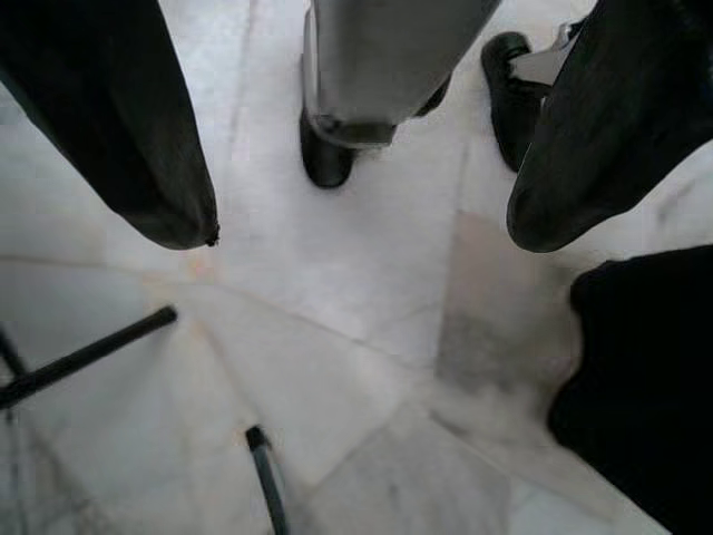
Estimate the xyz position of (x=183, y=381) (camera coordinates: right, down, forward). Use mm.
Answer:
(-227, 140, 588)

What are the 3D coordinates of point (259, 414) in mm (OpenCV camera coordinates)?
(-128, 186, 597)

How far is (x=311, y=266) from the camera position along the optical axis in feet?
1.958

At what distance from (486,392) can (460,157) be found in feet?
1.090

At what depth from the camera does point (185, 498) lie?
591 mm

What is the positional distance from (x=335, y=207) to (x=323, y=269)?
8.4 centimetres

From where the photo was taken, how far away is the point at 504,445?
0.632 m

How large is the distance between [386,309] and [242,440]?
0.862 ft

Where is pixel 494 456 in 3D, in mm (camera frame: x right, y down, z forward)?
(202, 258, 631)

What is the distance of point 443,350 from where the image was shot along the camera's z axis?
61.9 cm

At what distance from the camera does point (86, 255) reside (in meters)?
0.574

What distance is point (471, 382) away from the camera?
0.625 m

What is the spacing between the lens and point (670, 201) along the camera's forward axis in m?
0.638

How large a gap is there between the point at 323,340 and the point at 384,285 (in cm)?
11.2

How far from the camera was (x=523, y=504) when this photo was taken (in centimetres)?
63.7

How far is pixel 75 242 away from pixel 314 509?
1.569 feet

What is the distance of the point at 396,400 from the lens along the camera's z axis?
0.614 m

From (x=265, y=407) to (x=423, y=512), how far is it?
0.269m
